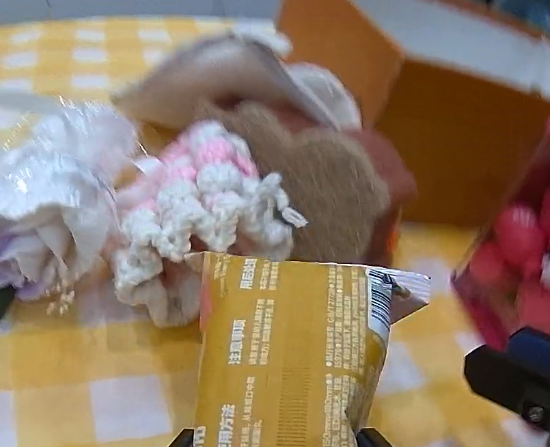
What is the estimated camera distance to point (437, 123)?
27.4 centimetres

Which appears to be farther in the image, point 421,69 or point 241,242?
point 421,69

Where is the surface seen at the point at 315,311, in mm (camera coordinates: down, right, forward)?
(24, 11, 136)

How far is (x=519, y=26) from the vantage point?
0.462 metres

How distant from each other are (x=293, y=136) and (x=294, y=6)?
0.204 meters

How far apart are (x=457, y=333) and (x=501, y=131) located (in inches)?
4.96

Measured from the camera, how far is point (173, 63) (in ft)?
0.819

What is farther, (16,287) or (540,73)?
(540,73)

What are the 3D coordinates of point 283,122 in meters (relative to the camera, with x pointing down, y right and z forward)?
(-0.047, 0.004, 0.233)

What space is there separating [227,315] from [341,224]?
9.7cm

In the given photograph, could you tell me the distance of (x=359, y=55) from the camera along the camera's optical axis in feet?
0.923

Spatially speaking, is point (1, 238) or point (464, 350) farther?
point (464, 350)

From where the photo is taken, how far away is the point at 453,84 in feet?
0.841

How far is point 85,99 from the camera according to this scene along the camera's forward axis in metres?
0.350

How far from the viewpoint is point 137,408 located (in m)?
0.187

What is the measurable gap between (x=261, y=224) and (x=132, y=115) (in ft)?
0.462

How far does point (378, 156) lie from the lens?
0.701 ft

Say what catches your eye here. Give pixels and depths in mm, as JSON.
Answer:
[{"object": "yellow printed packet", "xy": [290, 355], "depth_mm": 127}, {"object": "brown loofah sponge", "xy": [317, 184], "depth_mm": 223}]
